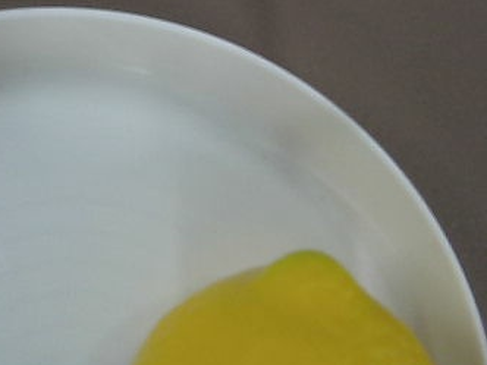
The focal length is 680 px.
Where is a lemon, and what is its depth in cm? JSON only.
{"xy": [283, 345], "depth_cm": 12.5}
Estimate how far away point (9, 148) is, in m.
0.152
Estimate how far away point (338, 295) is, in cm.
13.1
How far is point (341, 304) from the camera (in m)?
0.130
